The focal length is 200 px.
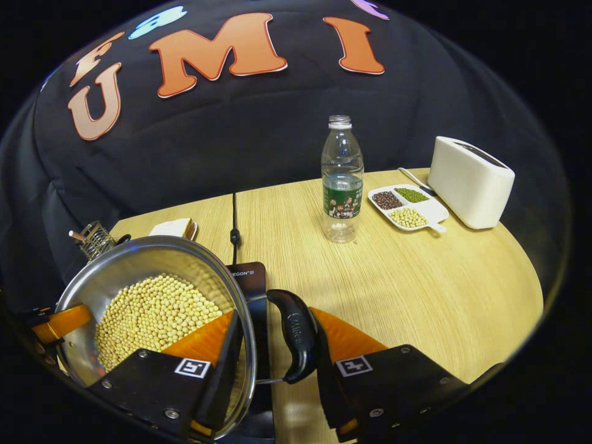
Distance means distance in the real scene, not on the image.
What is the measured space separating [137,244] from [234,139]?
391mm

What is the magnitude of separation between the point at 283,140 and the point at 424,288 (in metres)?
0.489

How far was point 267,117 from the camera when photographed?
17.16 inches

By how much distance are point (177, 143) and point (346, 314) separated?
56.5 centimetres

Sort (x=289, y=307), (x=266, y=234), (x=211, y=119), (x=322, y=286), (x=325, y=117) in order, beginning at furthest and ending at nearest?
(x=325, y=117), (x=211, y=119), (x=266, y=234), (x=322, y=286), (x=289, y=307)

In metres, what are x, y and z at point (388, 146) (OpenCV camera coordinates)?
(0.308, -0.275, 0.548)

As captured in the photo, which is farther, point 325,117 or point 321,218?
point 325,117

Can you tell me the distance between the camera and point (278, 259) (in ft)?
0.998

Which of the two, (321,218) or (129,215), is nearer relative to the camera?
(321,218)

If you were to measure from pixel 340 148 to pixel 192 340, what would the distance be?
26.1 centimetres

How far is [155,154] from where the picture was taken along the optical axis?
1.367 feet

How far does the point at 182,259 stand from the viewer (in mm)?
176

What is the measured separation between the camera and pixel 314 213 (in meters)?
0.399

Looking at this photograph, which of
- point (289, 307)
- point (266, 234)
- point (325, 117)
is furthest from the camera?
point (325, 117)

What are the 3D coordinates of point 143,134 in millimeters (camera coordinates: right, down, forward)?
(-404, -282, 369)

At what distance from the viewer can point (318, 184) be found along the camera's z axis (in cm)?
50.1

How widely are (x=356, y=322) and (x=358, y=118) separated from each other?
0.560 meters

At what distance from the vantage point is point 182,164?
460 millimetres

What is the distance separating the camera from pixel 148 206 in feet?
1.679

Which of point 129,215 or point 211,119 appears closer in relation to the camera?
point 211,119

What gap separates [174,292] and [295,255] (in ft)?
0.625

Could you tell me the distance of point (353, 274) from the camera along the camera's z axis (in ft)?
0.880

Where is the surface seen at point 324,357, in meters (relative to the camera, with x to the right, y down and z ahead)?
(0.017, 0.075, 0.074)
